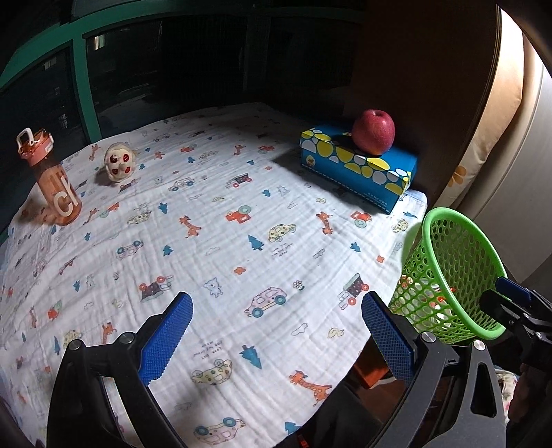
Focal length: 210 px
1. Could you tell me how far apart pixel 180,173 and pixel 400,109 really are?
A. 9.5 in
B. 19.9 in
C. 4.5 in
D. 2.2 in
B
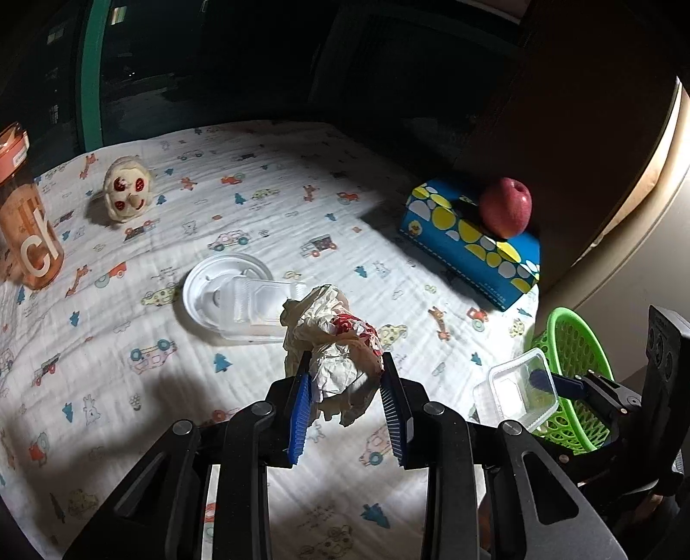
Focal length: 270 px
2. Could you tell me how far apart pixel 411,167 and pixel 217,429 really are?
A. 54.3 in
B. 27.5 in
B
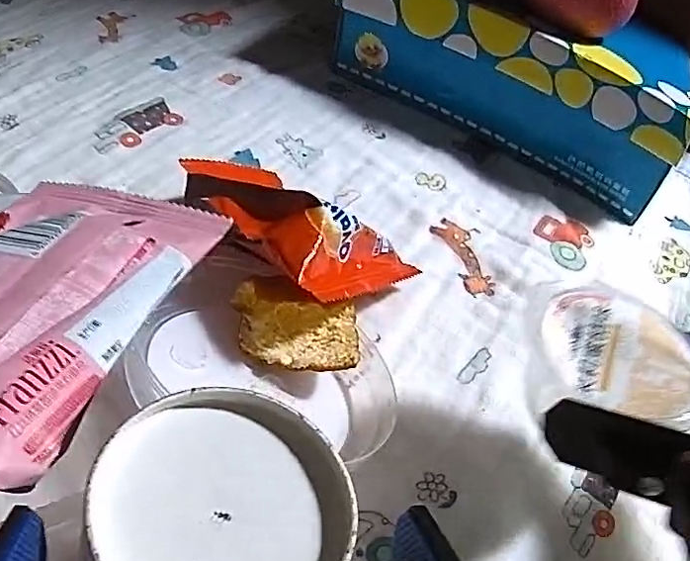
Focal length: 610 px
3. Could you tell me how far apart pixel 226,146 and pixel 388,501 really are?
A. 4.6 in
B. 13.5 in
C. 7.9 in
C
